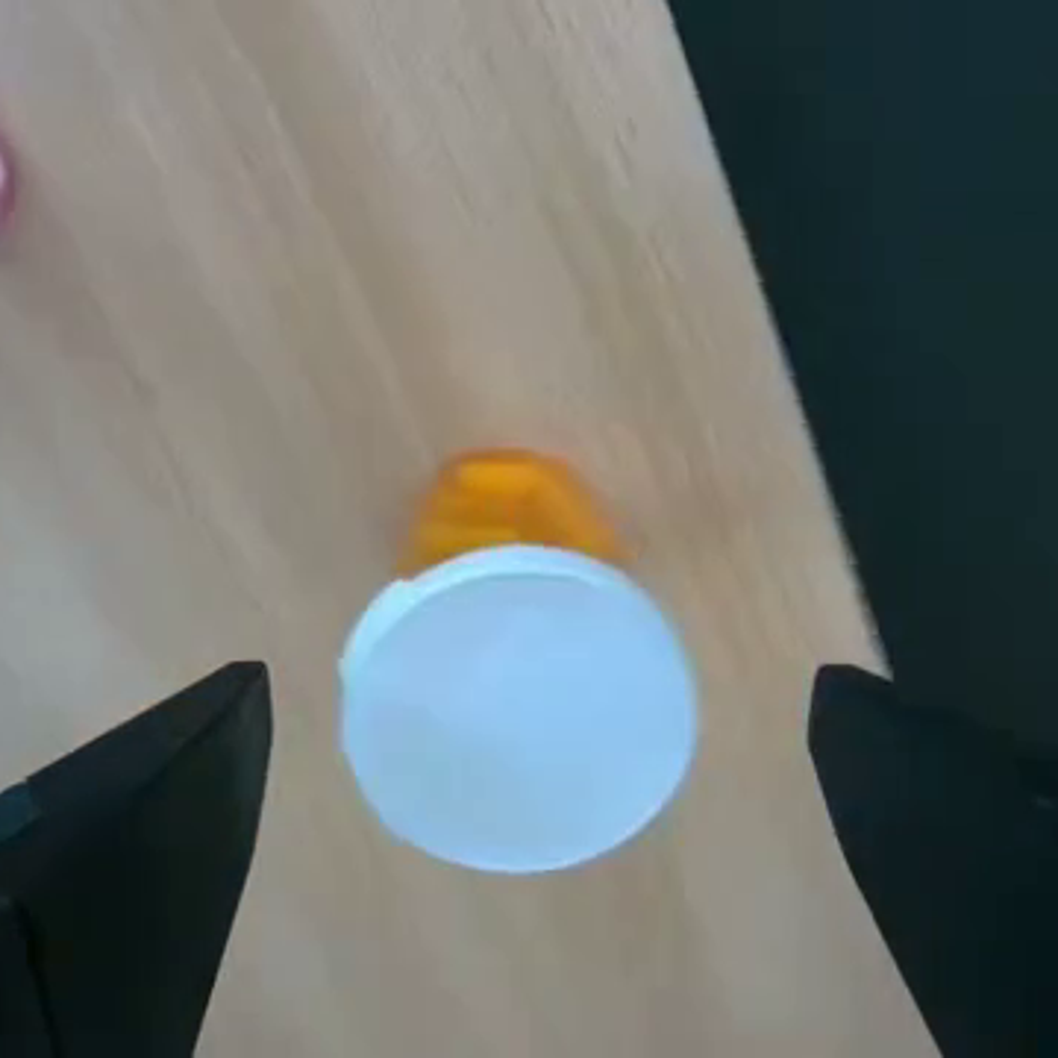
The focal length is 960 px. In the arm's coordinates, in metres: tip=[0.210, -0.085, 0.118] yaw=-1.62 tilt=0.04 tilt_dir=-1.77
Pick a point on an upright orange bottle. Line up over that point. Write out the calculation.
Upright orange bottle: pixel (518, 683)
Where the gripper would land: (546, 703)
Error right in the picture ≈ -0.003 m
Error up in the picture ≈ 0.003 m
Picture right, in the arm's axes = (cos(yaw), sin(yaw)) = (cos(-1.62), sin(-1.62)) = (-0.049, -0.999)
Picture up, in the arm's axes = (-sin(yaw), cos(yaw)) = (0.999, -0.049)
Move = error right * picture right + error up * picture up = -0.003 * (-0.049, -0.999) + 0.003 * (0.999, -0.049) = (0.003, 0.003) m
Goal = tip + move = (0.210, -0.085) + (0.003, 0.003) = (0.213, -0.082) m
Length of the move = sqrt(0.003^2 + 0.003^2) = 0.004 m
Lined up to begin with (within 0.02 m)? 0.004 < 0.02, so yes
